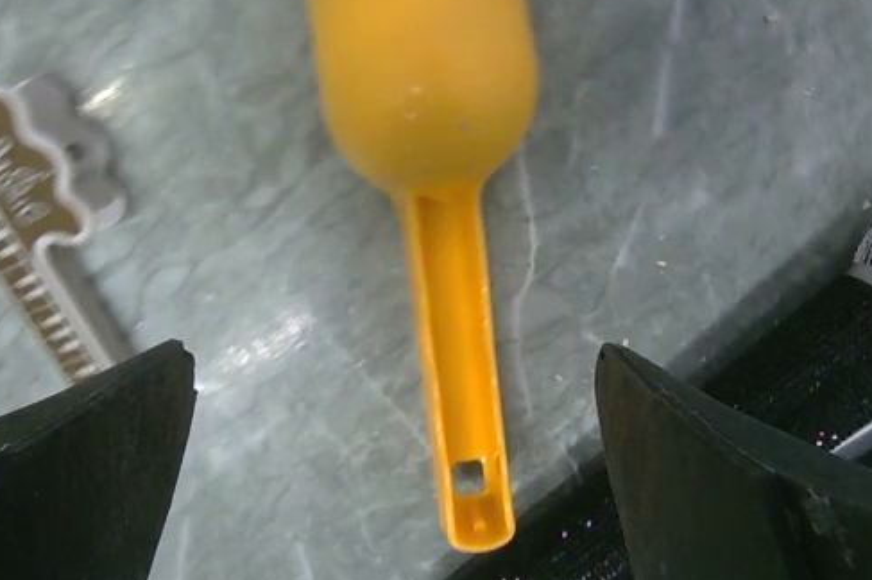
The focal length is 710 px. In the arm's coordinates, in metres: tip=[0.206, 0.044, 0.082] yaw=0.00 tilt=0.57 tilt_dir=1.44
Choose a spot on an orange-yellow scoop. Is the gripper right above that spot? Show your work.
Orange-yellow scoop: at (418, 9)
Spot straight below the gripper: (382, 255)
Gap right in the picture: about 0.008 m
Gap up in the picture: about 0.072 m
Picture right, in the arm's axes = (cos(yaw), sin(yaw)) = (cos(0.00), sin(0.00)) = (1.000, 0.000)
Picture up, in the arm's axes = (-sin(yaw), cos(yaw)) = (0.000, 1.000)
Move = gap right * picture right + gap up * picture up = 0.008 * (1.000, 0.000) + 0.072 * (0.000, 1.000) = (0.008, 0.072) m
Target = tip + move = (0.206, 0.044) + (0.008, 0.072) = (0.214, 0.116) m
Distance to move = sqrt(0.008^2 + 0.072^2) = 0.072 m
Lined up (within 0.02 m)? 0.072 >= 0.02, so no
